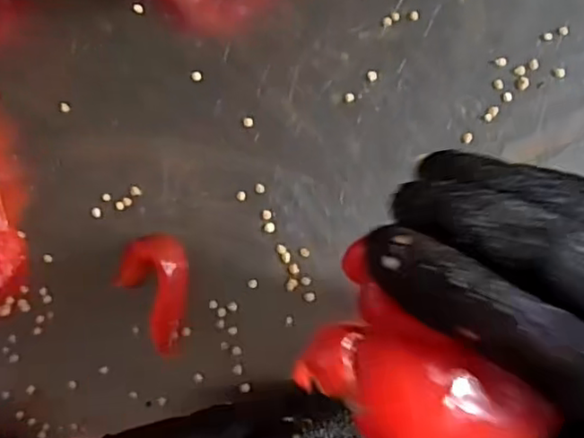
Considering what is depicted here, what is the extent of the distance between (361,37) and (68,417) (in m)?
0.27

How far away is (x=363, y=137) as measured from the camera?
0.36 metres

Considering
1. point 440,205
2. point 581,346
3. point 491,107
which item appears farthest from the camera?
point 491,107

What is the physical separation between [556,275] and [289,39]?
0.23 m

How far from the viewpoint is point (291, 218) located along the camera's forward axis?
355 mm

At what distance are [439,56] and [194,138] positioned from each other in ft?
0.47

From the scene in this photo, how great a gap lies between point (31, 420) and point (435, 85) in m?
0.29

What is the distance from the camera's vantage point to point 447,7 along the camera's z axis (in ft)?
1.19

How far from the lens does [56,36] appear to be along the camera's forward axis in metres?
0.39

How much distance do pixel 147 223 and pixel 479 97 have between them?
0.644 feet

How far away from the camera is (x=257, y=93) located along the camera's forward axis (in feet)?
1.21

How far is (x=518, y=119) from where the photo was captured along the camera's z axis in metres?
0.35

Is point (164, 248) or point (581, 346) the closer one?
point (581, 346)

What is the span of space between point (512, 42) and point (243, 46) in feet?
0.49

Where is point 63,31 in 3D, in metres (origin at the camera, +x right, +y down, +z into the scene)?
(-0.136, -0.112, 0.388)

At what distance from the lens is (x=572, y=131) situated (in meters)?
0.34

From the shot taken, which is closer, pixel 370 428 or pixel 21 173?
pixel 370 428

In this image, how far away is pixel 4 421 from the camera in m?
0.36

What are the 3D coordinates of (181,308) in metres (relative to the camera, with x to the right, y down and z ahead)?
(-0.060, 0.048, 0.352)

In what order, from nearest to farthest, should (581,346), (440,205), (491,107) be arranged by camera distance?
(581,346) < (440,205) < (491,107)

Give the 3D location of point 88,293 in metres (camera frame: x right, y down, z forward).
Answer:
(-0.113, 0.042, 0.362)

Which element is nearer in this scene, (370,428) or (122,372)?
(370,428)

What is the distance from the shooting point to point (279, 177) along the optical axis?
0.36 meters
